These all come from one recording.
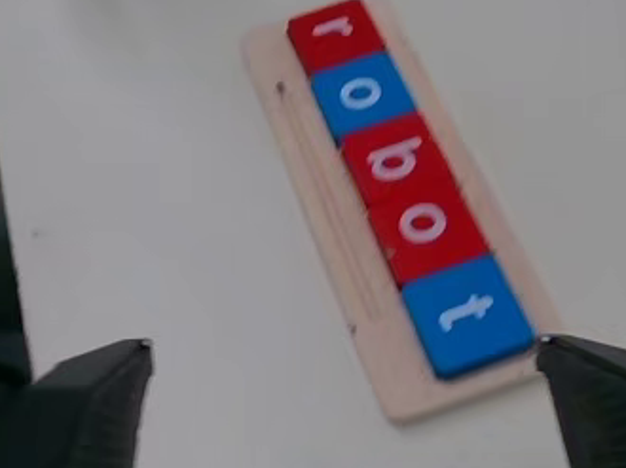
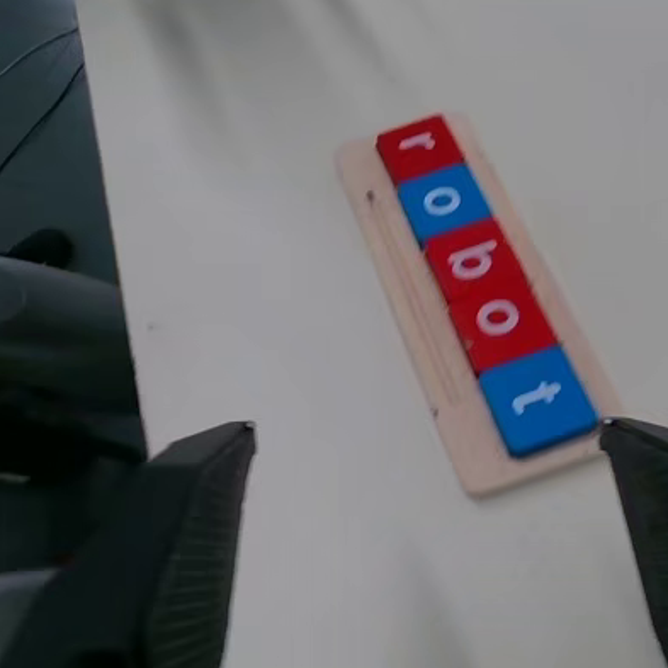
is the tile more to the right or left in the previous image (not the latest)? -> right
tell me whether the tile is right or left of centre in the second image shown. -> right
